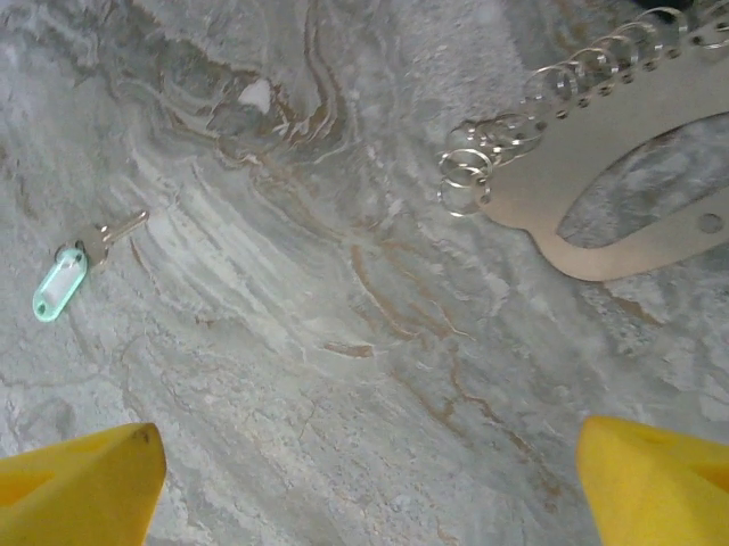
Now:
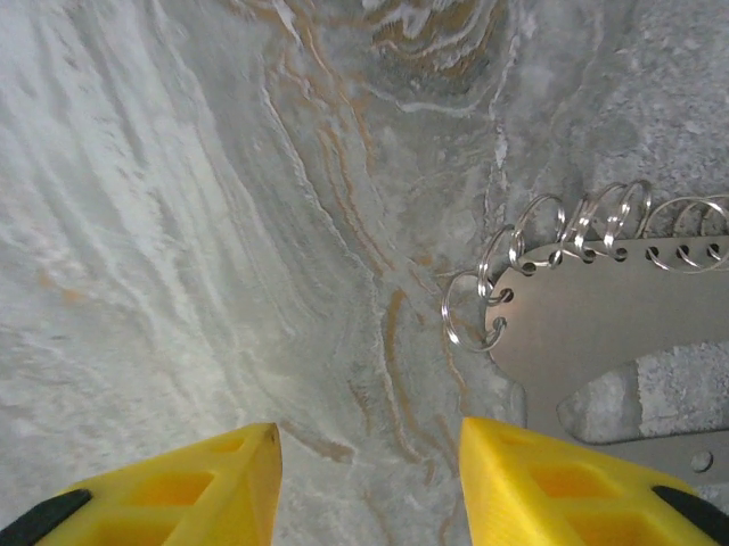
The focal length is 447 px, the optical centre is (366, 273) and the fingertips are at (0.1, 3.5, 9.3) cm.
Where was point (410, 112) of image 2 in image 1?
[320, 162]
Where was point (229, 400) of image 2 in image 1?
[294, 345]
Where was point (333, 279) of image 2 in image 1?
[318, 256]
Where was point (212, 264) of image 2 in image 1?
[261, 278]
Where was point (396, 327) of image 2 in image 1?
[361, 264]
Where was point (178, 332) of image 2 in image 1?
[258, 319]
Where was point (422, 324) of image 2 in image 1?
[374, 256]
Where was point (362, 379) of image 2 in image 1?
[356, 301]
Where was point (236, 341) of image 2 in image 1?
[286, 311]
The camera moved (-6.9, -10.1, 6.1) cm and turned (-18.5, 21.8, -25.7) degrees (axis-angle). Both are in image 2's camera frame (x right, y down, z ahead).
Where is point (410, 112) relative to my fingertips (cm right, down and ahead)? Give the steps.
Match in image 1: (320, 162)
Lens distortion: small
Without the rotation = (320, 162) rotated by (18.5, -21.8, 25.7) degrees = (223, -87)
Disparity in y = -87 − 112 = -199 px
Pixels from centre = -87 − 273 = -360 px
Depth = (focal length × move down − pixels from centre × move ahead) ÷ disparity = (447 × (-10.1) − (-360) × 6.1) ÷ (-199) = (-4514.7 − (-2196)) ÷ (-199) = -2318.7 ÷ (-199) = 11.7 cm
Right of the camera = (x − centre x) × depth ÷ focal length = (410 − 366) × 11.7 ÷ 447 = 1.2 cm
Down from the camera = (y − centre y) × depth ÷ focal length = (112 − 273) × 11.7 ÷ 447 = -4.2 cm
Offset = (right, down, depth) − fingertips = (1.2, -4.2, 11.7) − (0.1, 3.5, 9.3) = (1.1, -7.7, 2.4) cm
Between the fingers? no
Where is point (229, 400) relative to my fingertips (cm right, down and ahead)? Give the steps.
Match in image 1: (294, 345)
Lens distortion: small
Without the rotation = (294, 345) rotated by (18.5, -21.8, 25.7) degrees = (106, 114)
Disparity in y = 114 − 400 = -286 px
Pixels from centre = 114 − 273 = -159 px
Depth = (focal length × move down − pixels from centre × move ahead) ÷ disparity = (447 × (-10.1) − (-159) × 6.1) ÷ (-286) = (-4514.7 − (-969.9)) ÷ (-286) = -3544.8 ÷ (-286) = 12.4 cm
Right of the camera = (x − centre x) × depth ÷ focal length = (229 − 366) × 12.4 ÷ 447 = -3.8 cm
Down from the camera = (y − centre y) × depth ÷ focal length = (400 − 273) × 12.4 ÷ 447 = 3.5 cm
Offset = (right, down, depth) − fingertips = (-3.8, 3.5, 12.4) − (0.1, 3.5, 9.3) = (-3.9, 0.0, 3.1) cm
Between the fingers? no
